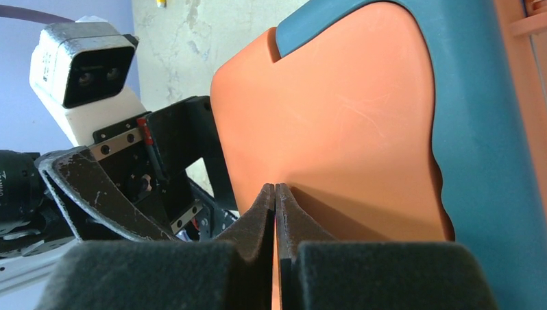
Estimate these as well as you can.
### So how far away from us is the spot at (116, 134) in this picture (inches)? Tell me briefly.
The camera sees the spot at (116, 134) at a depth of 7.7 inches.

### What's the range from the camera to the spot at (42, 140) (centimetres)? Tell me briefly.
The camera sees the spot at (42, 140) at a depth of 66.8 centimetres.

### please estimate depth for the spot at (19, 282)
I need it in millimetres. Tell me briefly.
Along the camera's viewing axis, the spot at (19, 282) is 678 millimetres out.

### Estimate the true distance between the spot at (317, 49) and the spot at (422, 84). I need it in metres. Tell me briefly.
Taking depth into account, the spot at (317, 49) and the spot at (422, 84) are 0.044 metres apart.

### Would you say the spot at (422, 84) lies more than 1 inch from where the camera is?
yes

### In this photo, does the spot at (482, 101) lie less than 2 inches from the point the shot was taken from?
no

